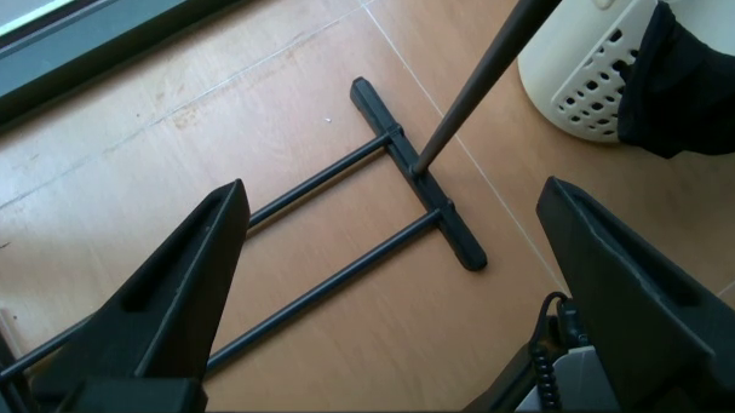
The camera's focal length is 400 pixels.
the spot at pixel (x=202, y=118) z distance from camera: 750 mm
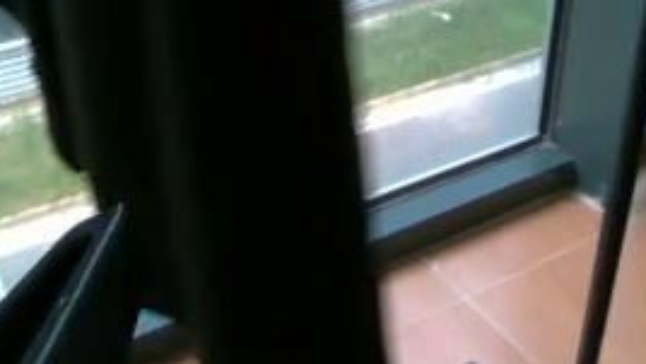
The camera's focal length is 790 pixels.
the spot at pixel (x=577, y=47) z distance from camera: 1360 mm
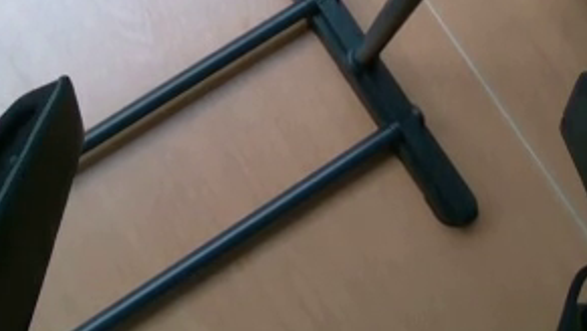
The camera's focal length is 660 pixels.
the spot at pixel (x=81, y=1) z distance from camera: 729 mm
